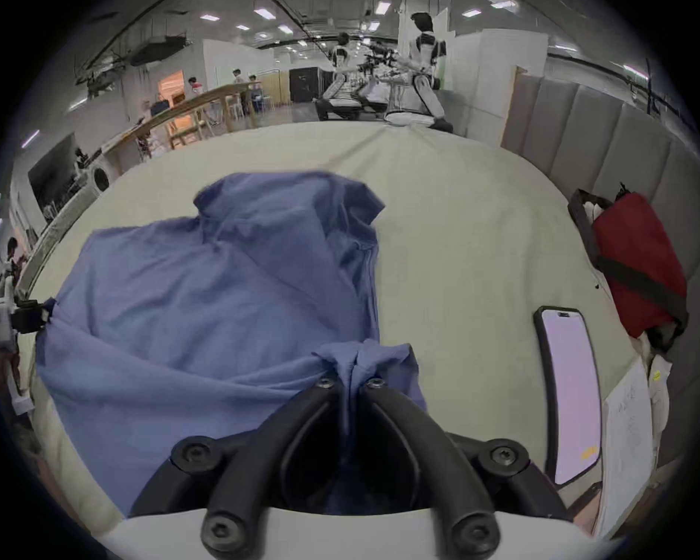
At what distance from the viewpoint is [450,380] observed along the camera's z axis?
0.11 metres

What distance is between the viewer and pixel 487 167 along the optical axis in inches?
14.05

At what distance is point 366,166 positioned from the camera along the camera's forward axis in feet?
1.00

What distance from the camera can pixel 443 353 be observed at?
125 millimetres

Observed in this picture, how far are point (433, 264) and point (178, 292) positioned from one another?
0.20 m

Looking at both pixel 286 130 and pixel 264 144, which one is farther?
pixel 286 130

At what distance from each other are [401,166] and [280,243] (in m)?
0.28

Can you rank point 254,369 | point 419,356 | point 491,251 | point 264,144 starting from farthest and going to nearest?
point 264,144 → point 491,251 → point 419,356 → point 254,369

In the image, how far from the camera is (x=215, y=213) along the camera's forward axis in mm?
148

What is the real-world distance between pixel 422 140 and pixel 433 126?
1.65 meters

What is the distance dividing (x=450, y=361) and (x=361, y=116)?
419.1 cm

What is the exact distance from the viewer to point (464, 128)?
211.0 cm

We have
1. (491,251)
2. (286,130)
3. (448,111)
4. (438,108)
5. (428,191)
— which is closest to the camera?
(491,251)

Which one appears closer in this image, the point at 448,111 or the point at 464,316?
the point at 464,316

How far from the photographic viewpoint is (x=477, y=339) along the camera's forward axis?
12.9 cm

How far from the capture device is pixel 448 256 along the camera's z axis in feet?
0.59

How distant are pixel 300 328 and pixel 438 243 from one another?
15.0 centimetres

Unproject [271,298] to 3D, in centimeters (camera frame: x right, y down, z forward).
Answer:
(-4.8, 1.1, 12.3)

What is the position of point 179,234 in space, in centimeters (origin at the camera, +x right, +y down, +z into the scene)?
(-16.6, -4.4, 15.9)

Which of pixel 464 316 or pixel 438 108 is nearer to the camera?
pixel 464 316

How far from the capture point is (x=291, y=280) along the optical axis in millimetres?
128

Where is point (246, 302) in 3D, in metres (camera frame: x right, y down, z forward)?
(-0.064, 0.014, 0.120)

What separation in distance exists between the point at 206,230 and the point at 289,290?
0.342 ft
